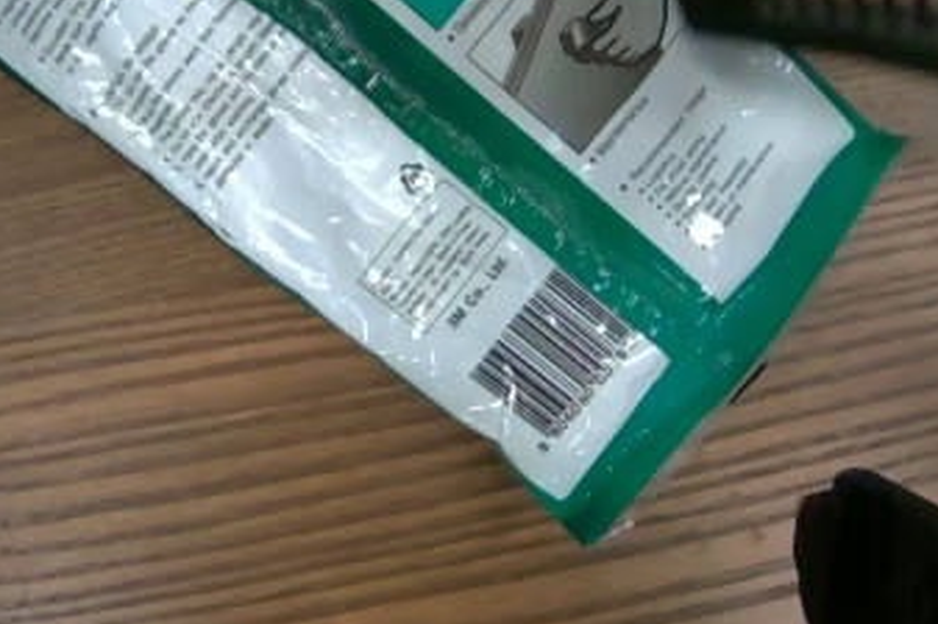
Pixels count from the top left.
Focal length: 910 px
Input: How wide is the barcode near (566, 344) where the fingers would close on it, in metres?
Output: 0.034 metres
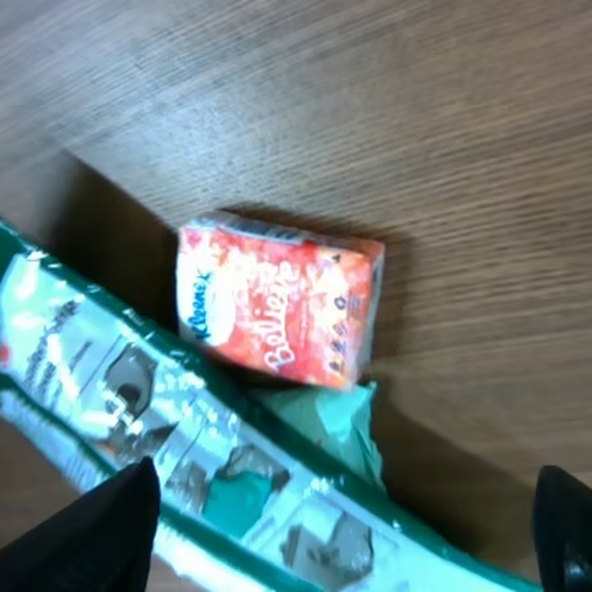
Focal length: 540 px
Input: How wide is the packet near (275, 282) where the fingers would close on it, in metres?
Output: 0.076 metres
